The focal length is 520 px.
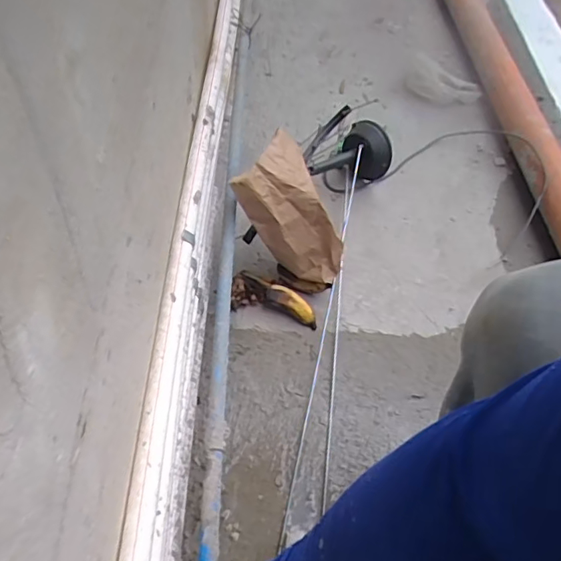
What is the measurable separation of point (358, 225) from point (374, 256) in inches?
3.05

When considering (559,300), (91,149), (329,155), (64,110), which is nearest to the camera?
(64,110)

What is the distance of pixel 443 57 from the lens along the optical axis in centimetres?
127.9

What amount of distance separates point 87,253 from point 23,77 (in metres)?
0.123

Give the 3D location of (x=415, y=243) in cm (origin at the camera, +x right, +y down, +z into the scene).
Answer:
(26.7, -7.4, 102.3)

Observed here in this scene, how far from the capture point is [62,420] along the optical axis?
0.907ft

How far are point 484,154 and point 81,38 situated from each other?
1116mm

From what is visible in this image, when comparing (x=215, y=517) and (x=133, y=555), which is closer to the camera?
(x=133, y=555)

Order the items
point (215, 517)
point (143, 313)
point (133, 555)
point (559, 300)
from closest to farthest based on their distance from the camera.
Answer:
point (559, 300) < point (133, 555) < point (143, 313) < point (215, 517)

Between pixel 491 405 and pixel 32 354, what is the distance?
0.866 feet

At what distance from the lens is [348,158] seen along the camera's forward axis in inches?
40.31

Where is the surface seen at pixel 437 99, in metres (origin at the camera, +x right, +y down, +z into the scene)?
(0.394, -0.452, 1.290)

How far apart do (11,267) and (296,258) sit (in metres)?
0.654

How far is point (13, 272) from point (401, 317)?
78.1 cm

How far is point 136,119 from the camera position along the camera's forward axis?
411 millimetres

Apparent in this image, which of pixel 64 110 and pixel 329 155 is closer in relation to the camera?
pixel 64 110

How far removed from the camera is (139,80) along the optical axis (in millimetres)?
410

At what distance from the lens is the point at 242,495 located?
2.347 ft

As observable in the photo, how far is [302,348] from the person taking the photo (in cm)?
85.3

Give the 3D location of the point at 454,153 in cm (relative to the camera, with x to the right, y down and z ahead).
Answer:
(39.7, -29.1, 117.7)

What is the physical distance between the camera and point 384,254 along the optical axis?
3.232 ft

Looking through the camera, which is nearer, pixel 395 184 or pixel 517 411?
pixel 517 411

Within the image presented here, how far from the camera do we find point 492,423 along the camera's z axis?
1.024ft
